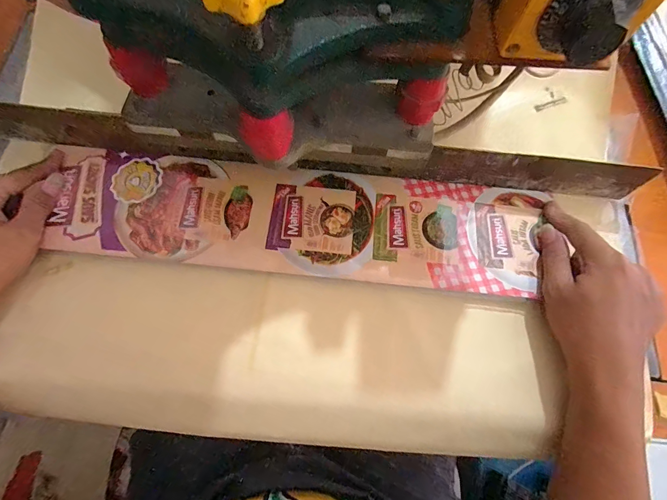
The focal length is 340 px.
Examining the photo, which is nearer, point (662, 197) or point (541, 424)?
point (541, 424)

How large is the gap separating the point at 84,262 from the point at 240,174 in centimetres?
17.9

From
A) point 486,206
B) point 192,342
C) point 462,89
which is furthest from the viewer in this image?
point 486,206

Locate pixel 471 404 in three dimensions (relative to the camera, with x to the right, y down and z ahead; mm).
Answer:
(129, 145, 319)

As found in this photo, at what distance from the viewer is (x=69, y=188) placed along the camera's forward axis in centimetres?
36.1

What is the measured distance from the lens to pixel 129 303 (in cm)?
34.1

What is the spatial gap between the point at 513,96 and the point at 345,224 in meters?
0.249

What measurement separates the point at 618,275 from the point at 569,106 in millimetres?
215

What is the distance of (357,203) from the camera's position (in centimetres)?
36.6

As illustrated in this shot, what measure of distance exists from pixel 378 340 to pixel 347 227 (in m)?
0.118

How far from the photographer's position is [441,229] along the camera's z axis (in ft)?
1.168

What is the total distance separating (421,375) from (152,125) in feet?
1.077

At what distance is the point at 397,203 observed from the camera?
368 millimetres

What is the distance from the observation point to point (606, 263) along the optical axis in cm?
29.0

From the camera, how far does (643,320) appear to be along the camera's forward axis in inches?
11.15

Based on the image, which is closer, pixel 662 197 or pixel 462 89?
pixel 462 89

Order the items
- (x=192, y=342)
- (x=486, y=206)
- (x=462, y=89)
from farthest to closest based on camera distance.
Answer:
1. (x=486, y=206)
2. (x=192, y=342)
3. (x=462, y=89)

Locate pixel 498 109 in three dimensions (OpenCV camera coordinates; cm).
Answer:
(19.0, -16.1, 39.0)

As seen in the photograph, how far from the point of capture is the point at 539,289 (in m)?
0.330

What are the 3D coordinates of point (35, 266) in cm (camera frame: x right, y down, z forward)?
(-29.5, 1.6, 33.6)

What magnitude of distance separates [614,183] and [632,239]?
0.065m

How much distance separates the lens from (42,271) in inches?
13.33

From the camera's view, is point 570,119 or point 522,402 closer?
point 522,402
